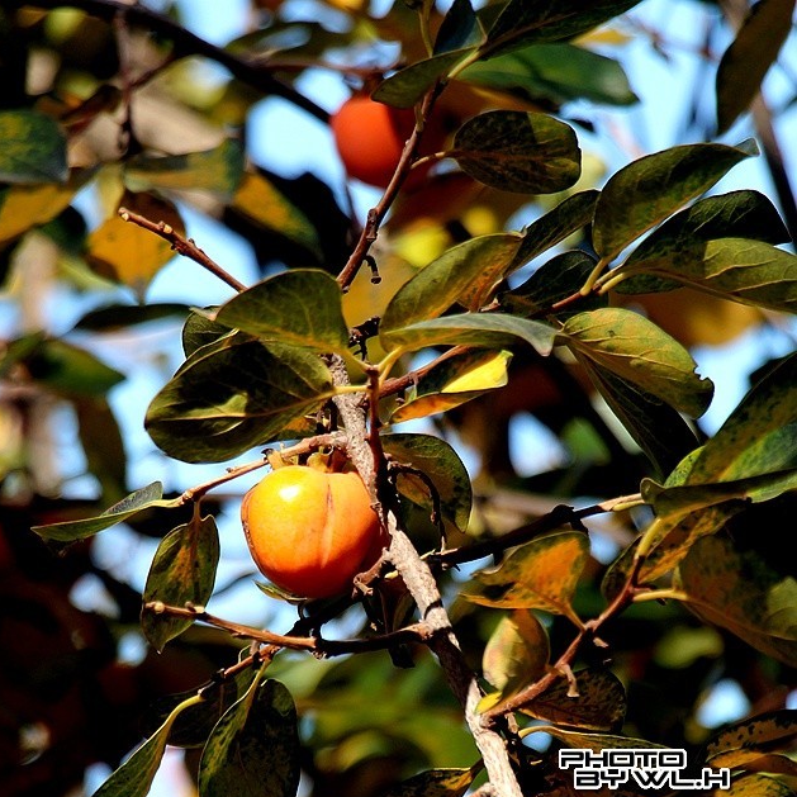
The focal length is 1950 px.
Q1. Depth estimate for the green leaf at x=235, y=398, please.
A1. 829 mm

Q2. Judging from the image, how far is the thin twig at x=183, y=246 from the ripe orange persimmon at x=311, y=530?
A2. 140 mm

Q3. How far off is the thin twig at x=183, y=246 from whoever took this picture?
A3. 878 mm

